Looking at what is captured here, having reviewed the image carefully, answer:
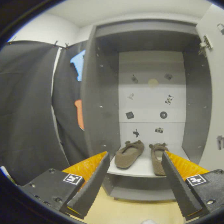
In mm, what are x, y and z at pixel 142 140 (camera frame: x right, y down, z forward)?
(151, 169, 517)

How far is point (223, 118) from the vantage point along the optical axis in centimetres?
14.5

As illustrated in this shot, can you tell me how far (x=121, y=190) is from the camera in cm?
38.4

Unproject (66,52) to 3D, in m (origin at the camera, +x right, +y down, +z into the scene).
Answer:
(-0.565, -0.744, 0.907)

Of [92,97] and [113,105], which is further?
[113,105]

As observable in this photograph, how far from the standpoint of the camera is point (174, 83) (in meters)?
0.43

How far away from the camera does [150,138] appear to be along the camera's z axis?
1.649 ft

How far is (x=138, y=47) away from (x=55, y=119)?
0.96m

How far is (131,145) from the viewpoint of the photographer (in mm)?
442

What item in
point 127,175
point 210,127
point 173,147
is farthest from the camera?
point 173,147

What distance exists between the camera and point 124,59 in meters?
0.51

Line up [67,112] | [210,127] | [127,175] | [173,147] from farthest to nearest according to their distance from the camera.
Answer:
[67,112] → [173,147] → [127,175] → [210,127]

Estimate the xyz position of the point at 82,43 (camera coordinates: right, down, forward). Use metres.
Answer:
(-0.376, -0.835, 0.859)

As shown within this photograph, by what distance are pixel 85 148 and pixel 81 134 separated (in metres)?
0.14

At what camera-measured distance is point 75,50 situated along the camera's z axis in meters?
0.88

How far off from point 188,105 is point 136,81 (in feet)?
0.95

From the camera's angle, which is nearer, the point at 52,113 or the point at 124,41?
the point at 124,41

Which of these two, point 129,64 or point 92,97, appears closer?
point 92,97

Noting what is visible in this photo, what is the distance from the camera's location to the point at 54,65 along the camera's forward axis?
2.843 ft

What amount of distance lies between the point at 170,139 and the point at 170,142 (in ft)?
0.06

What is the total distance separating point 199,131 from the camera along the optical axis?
0.878ft

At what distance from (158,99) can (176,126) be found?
186 millimetres

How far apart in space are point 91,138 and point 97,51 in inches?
12.98
